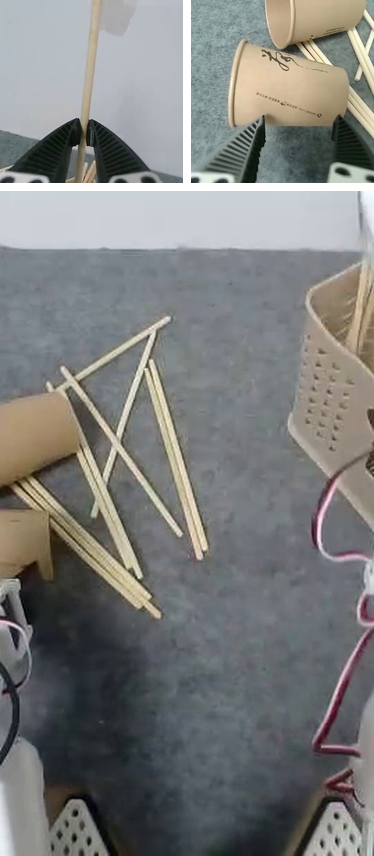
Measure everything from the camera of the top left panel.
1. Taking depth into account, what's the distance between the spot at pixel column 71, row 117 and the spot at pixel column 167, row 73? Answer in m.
0.25
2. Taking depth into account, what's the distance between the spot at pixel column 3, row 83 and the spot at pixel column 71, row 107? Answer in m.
0.17
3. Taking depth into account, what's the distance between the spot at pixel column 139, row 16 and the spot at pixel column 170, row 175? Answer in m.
0.43
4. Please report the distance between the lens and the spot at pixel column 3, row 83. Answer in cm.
43
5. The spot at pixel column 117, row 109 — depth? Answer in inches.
16
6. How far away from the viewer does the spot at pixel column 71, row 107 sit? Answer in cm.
43
